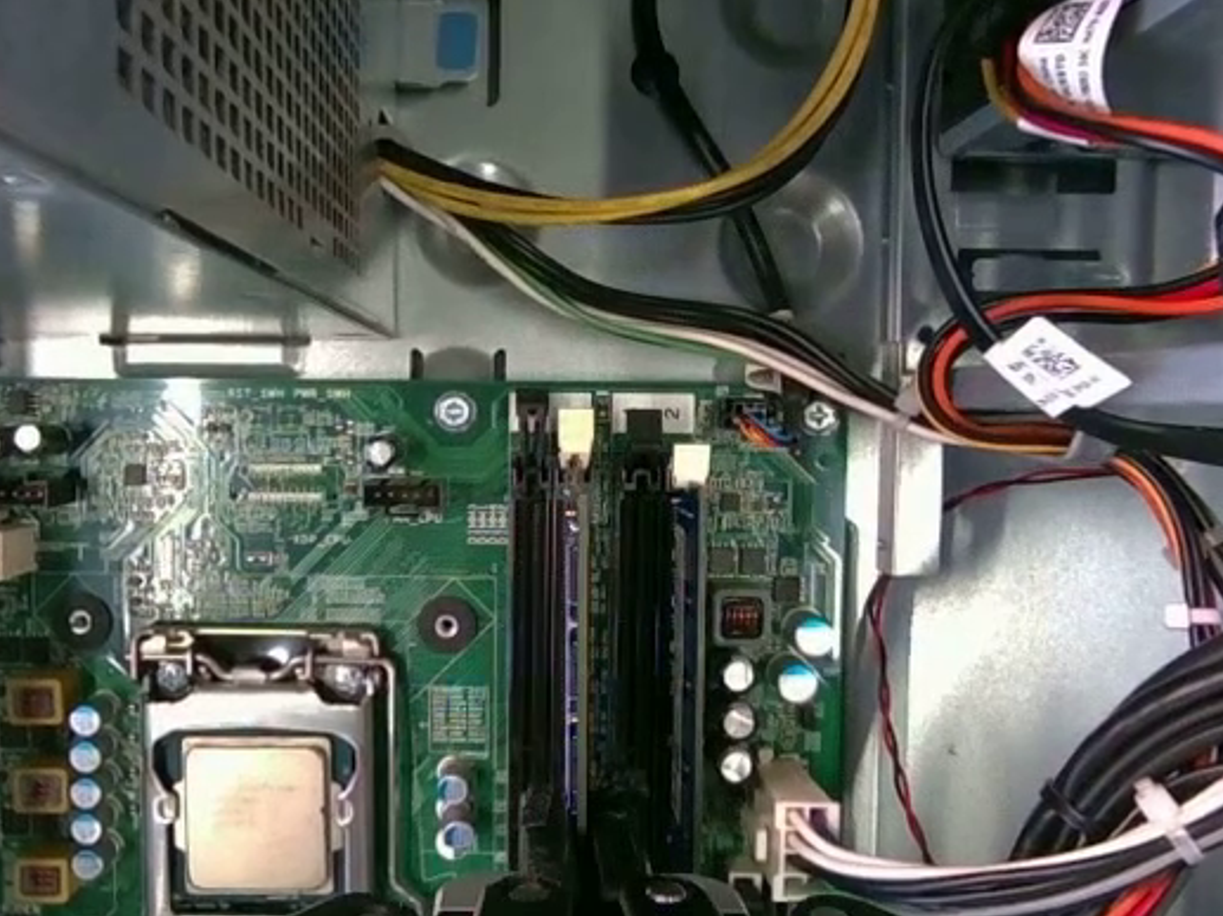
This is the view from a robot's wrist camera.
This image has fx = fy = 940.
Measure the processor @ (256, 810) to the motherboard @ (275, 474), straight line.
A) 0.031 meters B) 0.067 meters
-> B) 0.067 meters
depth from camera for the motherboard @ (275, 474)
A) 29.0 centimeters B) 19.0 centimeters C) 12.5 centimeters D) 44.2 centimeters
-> B) 19.0 centimeters
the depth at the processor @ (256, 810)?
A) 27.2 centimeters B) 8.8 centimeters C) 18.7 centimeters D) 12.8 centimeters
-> C) 18.7 centimeters
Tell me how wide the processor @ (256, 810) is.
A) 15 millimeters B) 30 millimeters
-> B) 30 millimeters
